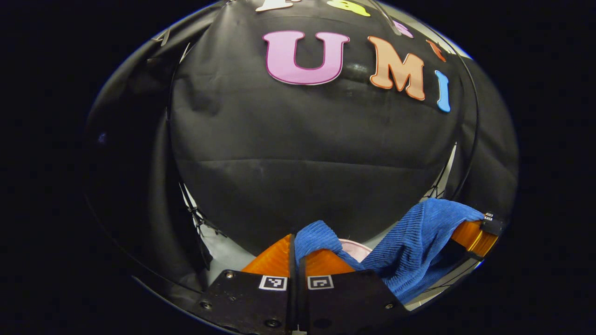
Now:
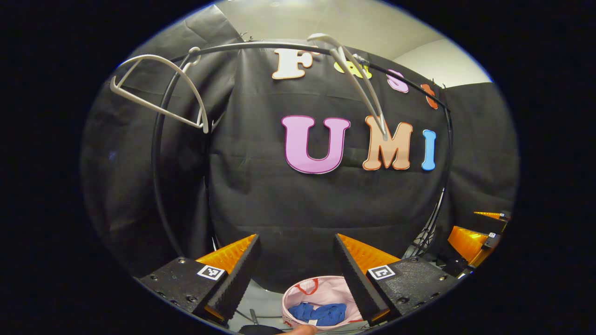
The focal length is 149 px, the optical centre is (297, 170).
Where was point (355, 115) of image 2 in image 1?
[354, 35]
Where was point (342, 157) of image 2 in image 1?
[342, 68]
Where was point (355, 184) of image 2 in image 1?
[360, 103]
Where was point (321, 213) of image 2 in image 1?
[316, 140]
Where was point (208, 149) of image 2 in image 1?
[174, 76]
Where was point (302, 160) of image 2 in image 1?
[288, 70]
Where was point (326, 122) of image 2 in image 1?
[318, 35]
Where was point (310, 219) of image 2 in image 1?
[302, 147]
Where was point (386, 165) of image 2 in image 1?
[399, 88]
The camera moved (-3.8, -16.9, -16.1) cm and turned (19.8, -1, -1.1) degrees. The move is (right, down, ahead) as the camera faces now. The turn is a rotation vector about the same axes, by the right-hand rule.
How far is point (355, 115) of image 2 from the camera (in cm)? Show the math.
Same point in image 1: (354, 35)
Lens distortion: too large to triangulate
Depth by eye ≈ 62.3 cm
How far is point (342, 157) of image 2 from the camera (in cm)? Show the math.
Same point in image 1: (342, 68)
Lens distortion: too large to triangulate
Depth by eye ≈ 63.9 cm
